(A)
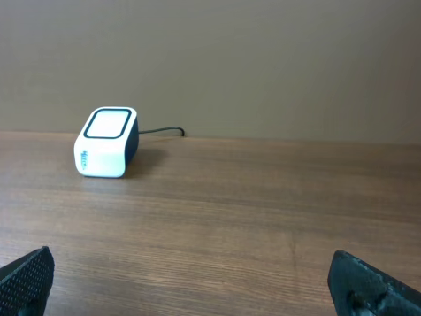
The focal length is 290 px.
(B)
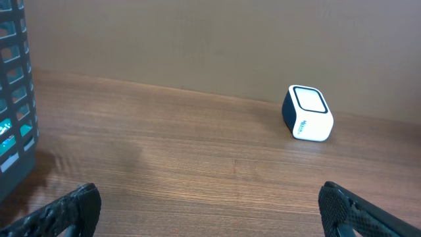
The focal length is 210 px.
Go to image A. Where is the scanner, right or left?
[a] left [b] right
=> a
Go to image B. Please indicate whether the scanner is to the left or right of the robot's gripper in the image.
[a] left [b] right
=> b
